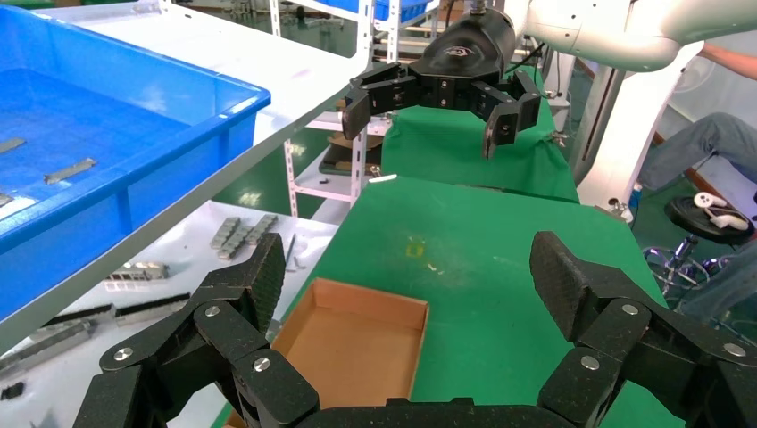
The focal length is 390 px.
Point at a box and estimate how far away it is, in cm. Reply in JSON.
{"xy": [348, 341], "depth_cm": 56.2}
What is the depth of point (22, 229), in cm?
21.0
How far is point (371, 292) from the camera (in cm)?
57.8
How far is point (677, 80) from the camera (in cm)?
151.6
